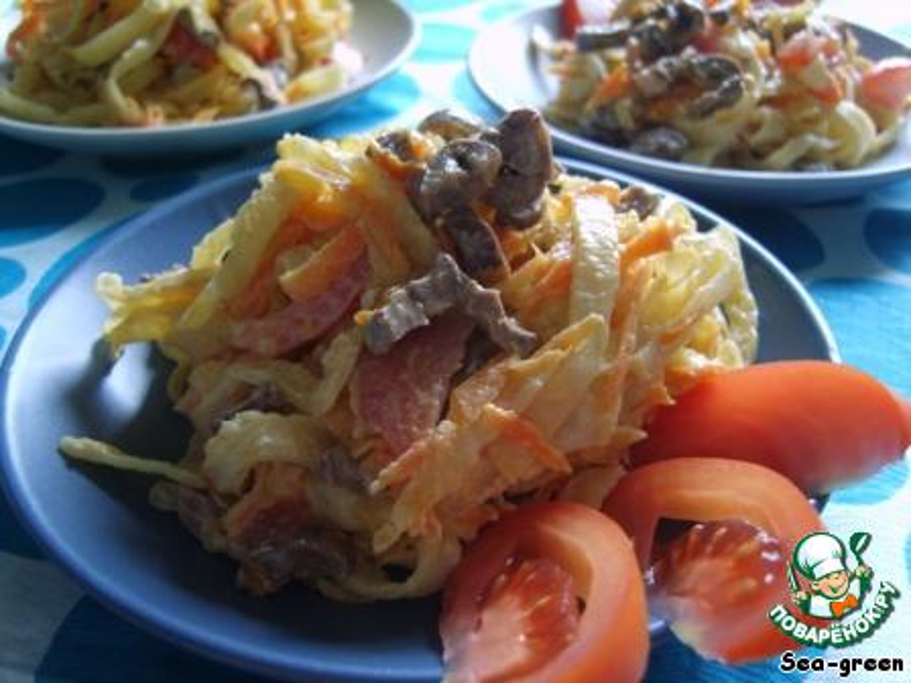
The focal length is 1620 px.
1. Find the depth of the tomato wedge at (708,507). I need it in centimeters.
38.6
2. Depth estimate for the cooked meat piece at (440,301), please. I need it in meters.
0.403
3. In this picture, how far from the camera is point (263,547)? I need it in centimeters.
39.2
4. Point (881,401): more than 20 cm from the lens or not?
yes
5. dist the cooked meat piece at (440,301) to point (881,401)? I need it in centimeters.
11.3
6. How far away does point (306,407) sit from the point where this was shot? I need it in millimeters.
416
